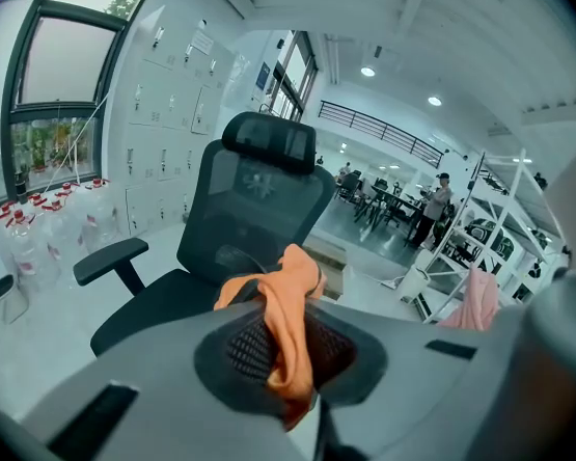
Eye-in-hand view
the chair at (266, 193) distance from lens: 53.5cm
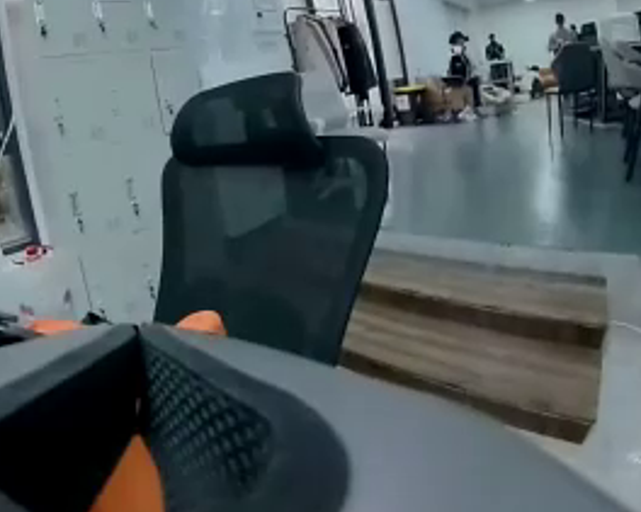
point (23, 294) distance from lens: 136.4cm
